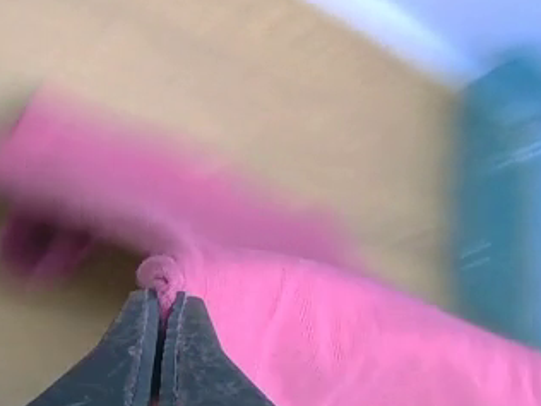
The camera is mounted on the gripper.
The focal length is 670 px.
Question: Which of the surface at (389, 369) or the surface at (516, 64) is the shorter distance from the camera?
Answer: surface at (389, 369)

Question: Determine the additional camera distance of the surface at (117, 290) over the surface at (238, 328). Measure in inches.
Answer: 11.6

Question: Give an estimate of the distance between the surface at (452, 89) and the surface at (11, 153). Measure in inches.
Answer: 24.9

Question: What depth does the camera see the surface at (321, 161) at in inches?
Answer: 27.7

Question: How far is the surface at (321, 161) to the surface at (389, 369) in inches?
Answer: 18.2

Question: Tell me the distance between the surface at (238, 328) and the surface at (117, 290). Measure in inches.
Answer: 12.4

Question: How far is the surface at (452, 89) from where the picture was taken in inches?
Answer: 36.1

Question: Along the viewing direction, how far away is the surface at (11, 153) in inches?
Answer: 18.0

